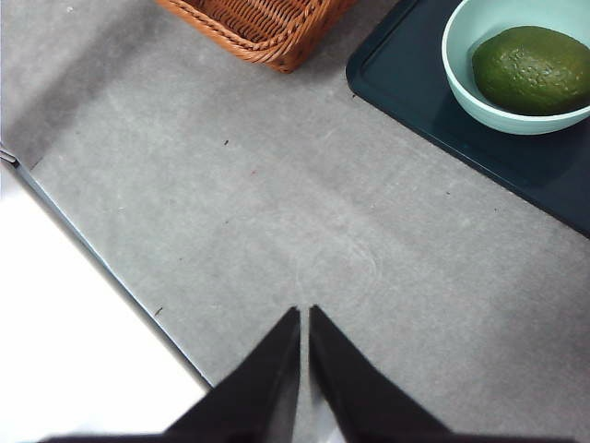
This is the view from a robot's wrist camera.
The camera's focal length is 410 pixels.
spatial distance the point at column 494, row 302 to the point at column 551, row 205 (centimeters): 7.8
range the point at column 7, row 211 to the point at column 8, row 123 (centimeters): 11.1
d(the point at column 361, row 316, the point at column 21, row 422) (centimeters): 29.7
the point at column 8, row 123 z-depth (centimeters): 46.1
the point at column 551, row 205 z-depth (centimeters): 28.9
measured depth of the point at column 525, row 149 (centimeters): 30.9
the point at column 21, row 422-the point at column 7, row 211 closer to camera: point at column 21, row 422
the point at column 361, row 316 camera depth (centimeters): 30.2
